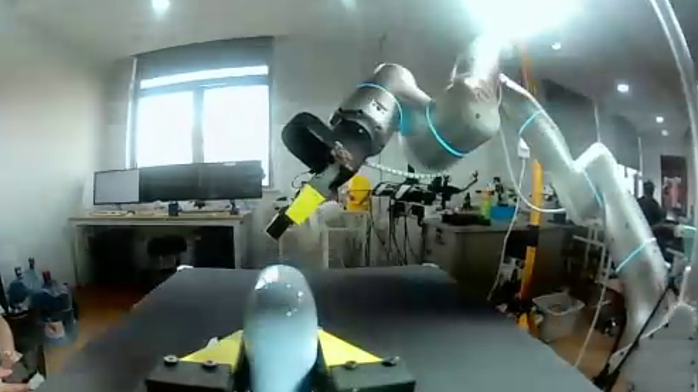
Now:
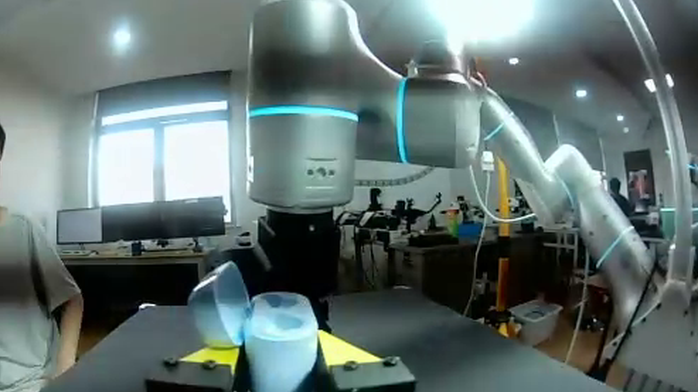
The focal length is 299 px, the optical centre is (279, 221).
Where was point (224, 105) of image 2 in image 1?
[265, 70]
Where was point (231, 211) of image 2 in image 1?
[269, 175]
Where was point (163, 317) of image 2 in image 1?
[200, 279]
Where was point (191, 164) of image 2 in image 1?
[231, 128]
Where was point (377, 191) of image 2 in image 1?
[412, 169]
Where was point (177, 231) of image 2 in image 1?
[214, 193]
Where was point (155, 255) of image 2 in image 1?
[191, 216]
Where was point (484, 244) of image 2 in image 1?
[515, 230]
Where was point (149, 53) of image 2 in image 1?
[189, 19]
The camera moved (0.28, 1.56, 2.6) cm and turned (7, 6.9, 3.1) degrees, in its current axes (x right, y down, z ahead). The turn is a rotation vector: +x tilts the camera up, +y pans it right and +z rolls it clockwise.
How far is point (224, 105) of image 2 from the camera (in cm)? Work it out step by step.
Match in image 1: (265, 70)
Lens distortion: too large to triangulate
Depth ≈ 276.6 cm
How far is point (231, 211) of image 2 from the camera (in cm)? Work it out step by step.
Match in image 1: (269, 175)
Lens distortion: small
Without the rotation = (269, 175) rotated by (-7, -6.9, -3.1) degrees = (231, 213)
Parallax in y = 213 − 211 = 2 px, too small to triangulate
Depth ≈ 278.2 cm
